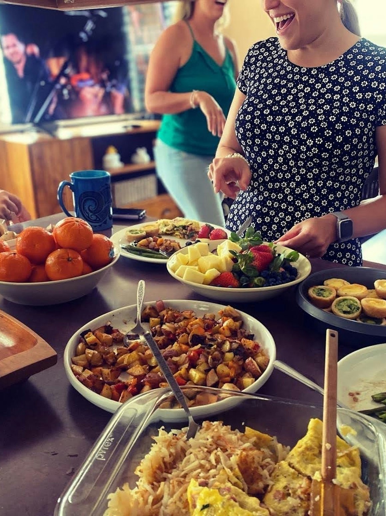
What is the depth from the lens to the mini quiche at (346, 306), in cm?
102.5
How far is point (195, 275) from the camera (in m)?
1.115
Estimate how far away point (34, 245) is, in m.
1.109
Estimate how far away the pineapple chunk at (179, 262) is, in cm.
120.1
